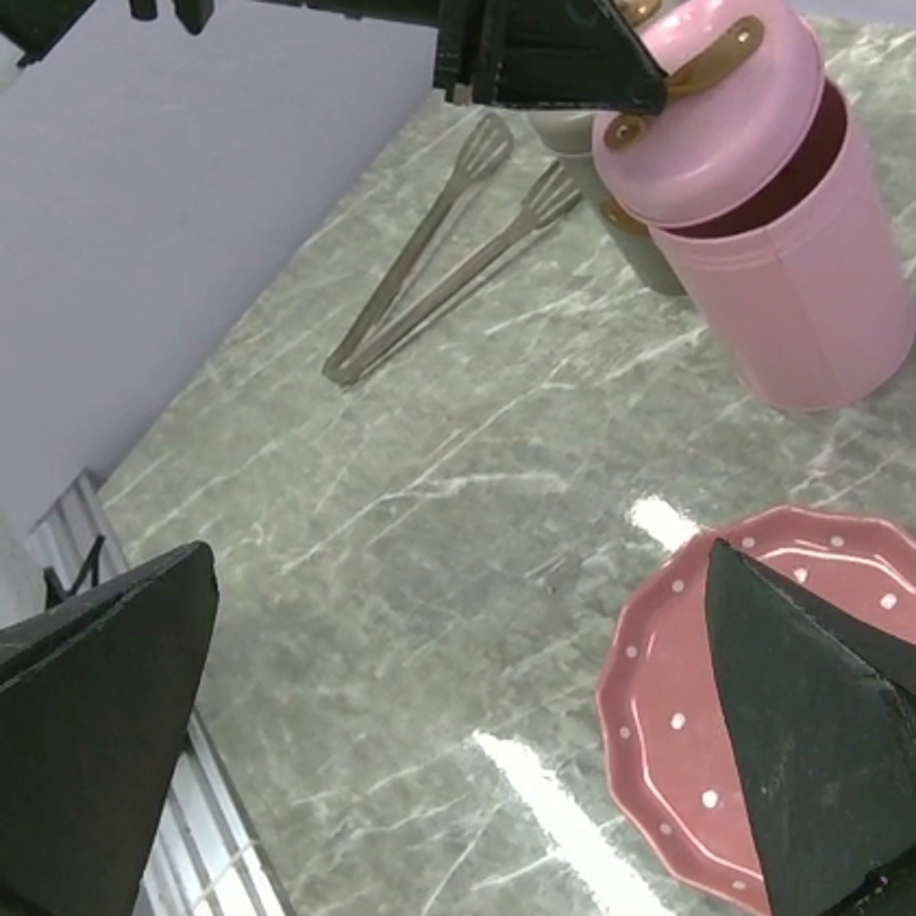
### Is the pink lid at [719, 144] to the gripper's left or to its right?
Confirmed: right.

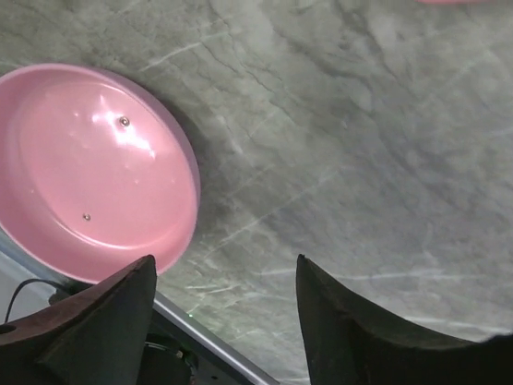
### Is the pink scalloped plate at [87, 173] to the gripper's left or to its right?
Confirmed: left.

